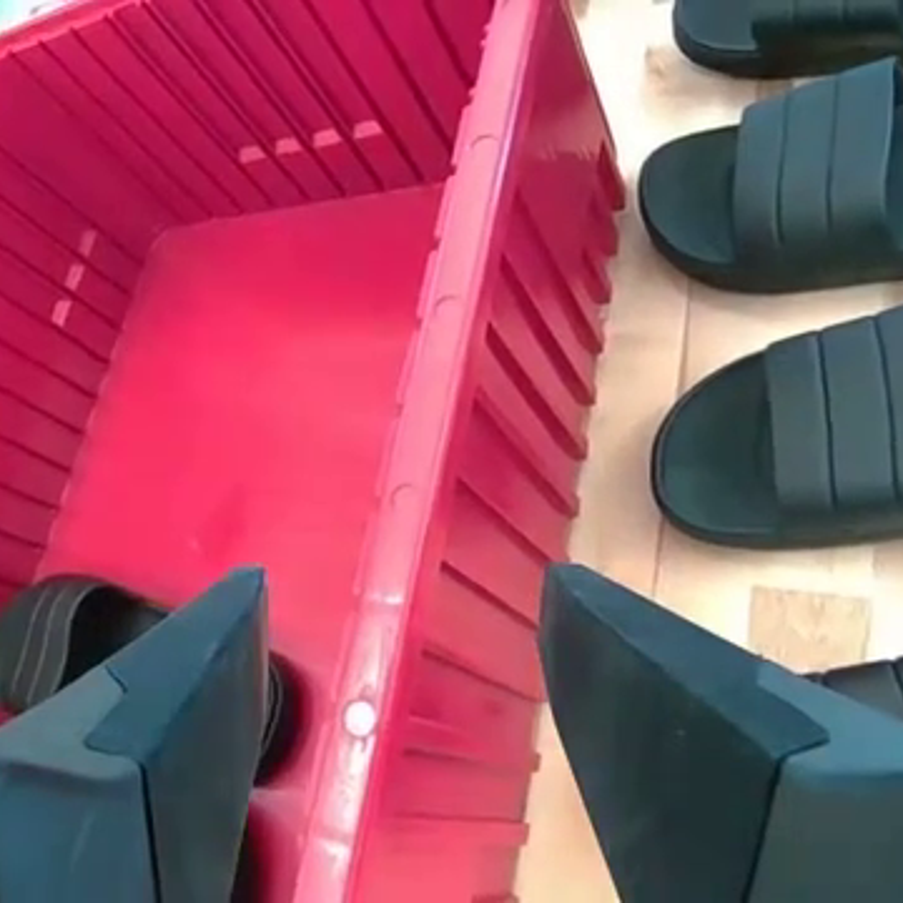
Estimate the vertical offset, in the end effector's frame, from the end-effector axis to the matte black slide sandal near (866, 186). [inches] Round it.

up by 2 in

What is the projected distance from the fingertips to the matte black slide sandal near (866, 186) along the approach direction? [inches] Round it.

~11 in

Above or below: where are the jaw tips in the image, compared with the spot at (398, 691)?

above

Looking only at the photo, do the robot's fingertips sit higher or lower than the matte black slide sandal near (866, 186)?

lower

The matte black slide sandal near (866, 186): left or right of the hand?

right

